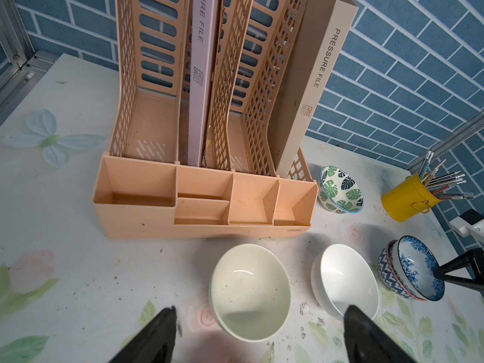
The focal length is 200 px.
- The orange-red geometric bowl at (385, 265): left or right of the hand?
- Right.
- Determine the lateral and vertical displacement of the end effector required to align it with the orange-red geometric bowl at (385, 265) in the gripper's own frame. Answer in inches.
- 10.0 inches right and 8.9 inches down.
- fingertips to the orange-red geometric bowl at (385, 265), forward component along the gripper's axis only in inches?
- 9.5 inches.
